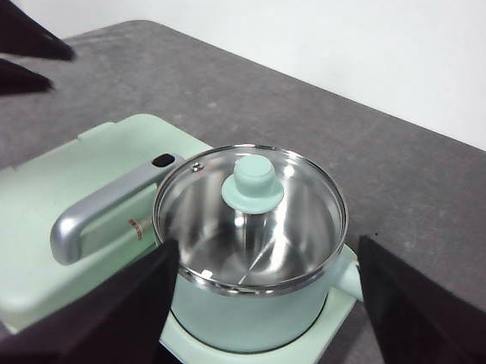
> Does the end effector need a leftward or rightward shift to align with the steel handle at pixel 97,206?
left
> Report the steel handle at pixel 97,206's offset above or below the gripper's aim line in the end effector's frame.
down 0.082 metres
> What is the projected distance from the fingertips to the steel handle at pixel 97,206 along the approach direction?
roughly 0.181 metres
